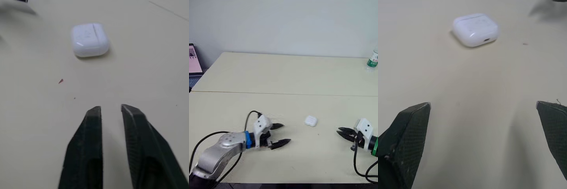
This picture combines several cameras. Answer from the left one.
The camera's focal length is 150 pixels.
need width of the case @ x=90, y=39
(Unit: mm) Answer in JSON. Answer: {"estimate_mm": 43}
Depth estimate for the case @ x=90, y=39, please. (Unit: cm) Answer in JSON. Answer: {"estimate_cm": 17.8}
